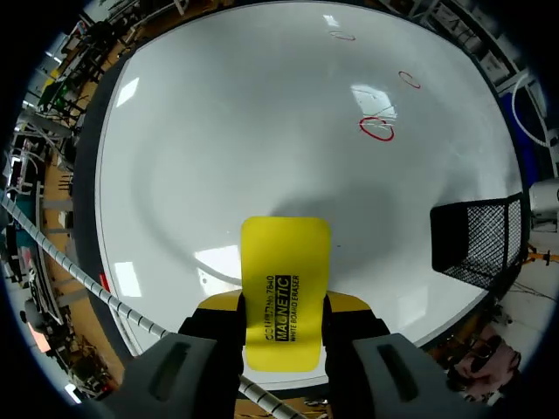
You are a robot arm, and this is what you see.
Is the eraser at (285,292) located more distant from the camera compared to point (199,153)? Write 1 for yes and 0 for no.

0

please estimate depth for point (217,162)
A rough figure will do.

Approx. 151 mm.

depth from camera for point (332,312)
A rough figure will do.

Approx. 78 mm.

